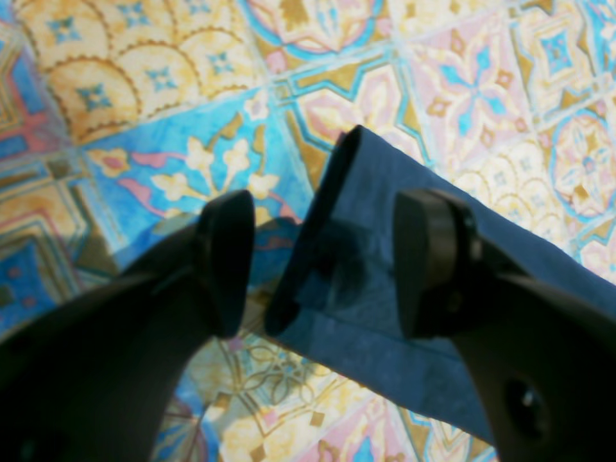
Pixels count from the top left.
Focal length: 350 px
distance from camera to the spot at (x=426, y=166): 8 in
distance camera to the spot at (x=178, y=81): 7 in
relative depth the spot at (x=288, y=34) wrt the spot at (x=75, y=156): 1 in
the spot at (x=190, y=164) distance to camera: 7 in
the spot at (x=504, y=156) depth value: 9 in
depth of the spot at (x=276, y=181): 7 in
